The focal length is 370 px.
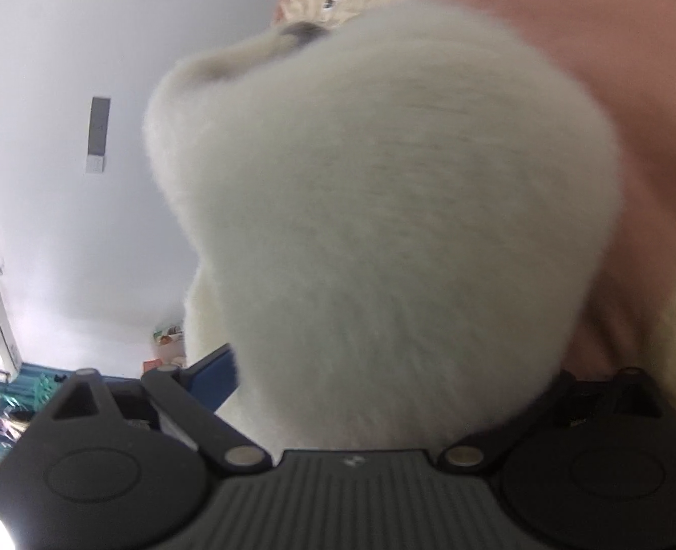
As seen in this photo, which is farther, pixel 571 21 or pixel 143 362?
pixel 143 362

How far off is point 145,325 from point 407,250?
228.1 cm

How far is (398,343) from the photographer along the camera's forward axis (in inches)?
2.88

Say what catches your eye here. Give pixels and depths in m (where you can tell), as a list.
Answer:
- wall [48,72]
- garment [381,229]: 0.073 m

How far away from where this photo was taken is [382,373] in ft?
0.244

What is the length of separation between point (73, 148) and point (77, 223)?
0.388m

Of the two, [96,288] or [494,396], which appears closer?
[494,396]

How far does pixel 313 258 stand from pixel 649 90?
0.112 m

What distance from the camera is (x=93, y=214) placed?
1.524 metres

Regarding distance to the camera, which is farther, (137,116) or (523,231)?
(137,116)

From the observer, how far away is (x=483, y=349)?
0.072m

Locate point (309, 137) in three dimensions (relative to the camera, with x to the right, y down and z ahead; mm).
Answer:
(-6, -30, 79)

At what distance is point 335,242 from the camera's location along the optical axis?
76 mm

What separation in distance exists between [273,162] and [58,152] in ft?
5.927

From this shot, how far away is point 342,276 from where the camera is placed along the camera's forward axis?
0.075 meters

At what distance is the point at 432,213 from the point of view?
71 mm

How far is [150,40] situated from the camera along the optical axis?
1.155 m

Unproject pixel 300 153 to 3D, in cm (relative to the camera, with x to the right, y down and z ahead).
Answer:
(-0.8, -2.6, 8.0)
